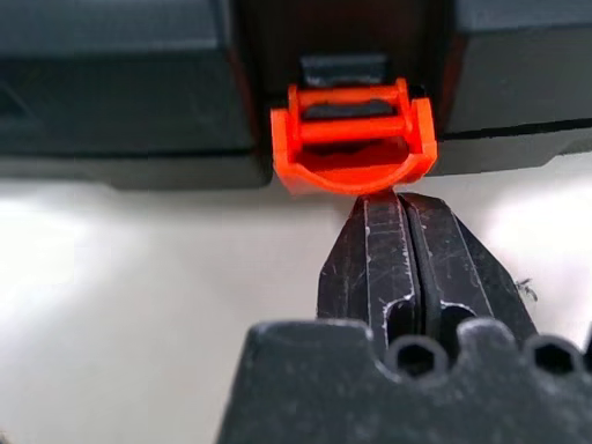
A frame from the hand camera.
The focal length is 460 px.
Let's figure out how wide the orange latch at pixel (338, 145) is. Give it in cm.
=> I'd put it at 1.8 centimetres.
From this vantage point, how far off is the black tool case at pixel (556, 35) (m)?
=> About 0.065 metres from the camera.
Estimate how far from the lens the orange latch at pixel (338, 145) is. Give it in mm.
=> I'd say 79 millimetres.
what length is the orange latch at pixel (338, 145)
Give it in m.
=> About 0.025 metres, I think.
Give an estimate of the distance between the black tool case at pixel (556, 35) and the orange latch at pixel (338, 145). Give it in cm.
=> 3.8 centimetres or so.
